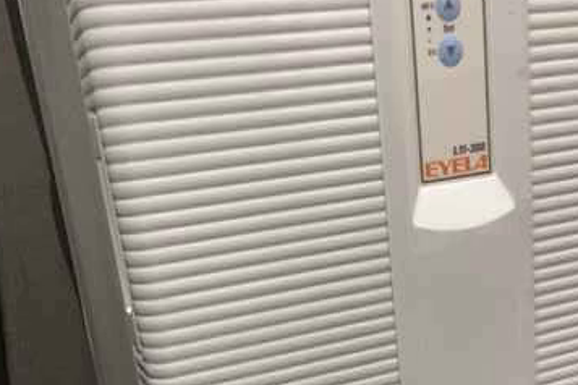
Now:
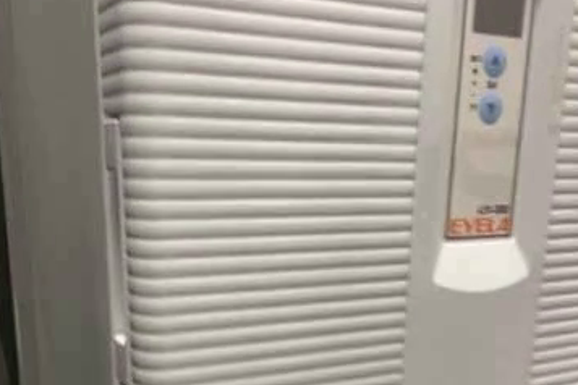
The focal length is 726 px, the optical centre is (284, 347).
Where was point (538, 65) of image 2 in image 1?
[495, 1]
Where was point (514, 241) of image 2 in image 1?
[495, 177]
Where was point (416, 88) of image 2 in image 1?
[369, 43]
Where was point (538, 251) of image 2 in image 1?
[523, 183]
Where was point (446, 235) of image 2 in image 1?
[422, 179]
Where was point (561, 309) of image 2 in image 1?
[559, 239]
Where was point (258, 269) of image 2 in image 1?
[237, 231]
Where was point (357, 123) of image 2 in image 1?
[313, 85]
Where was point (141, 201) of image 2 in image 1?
[122, 184]
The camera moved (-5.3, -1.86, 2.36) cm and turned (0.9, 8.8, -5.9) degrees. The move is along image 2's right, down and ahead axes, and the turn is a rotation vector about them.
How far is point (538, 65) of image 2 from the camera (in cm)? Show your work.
In image 1: (495, 1)
Lens distortion: small
Corrected for the turn = (495, 1) rotated by (-0.9, -8.8, 5.9) degrees = (410, 44)
Shift in x = 410 − 538 = -128 px
Pixels from centre = 410 − 284 = 126 px
Depth = (focal length × move right − pixels from centre × move ahead) ÷ shift = (726 × (-5.3) − 126 × 2.36) ÷ (-128) = (-3847.8 − 297.36) ÷ (-128) = -4145.16 ÷ (-128) = 32.4 cm
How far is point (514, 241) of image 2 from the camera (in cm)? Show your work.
In image 1: (495, 177)
Lens distortion: small
Corrected for the turn = (495, 177) rotated by (-0.9, -8.8, 5.9) degrees = (393, 211)
Shift in x = 393 − 514 = -121 px
Pixels from centre = 393 − 284 = 109 px
Depth = (focal length × move right − pixels from centre × move ahead) ÷ shift = (726 × (-5.3) − 109 × 2.36) ÷ (-121) = (-3847.8 − 257.24) ÷ (-121) = -4105.04 ÷ (-121) = 33.9 cm
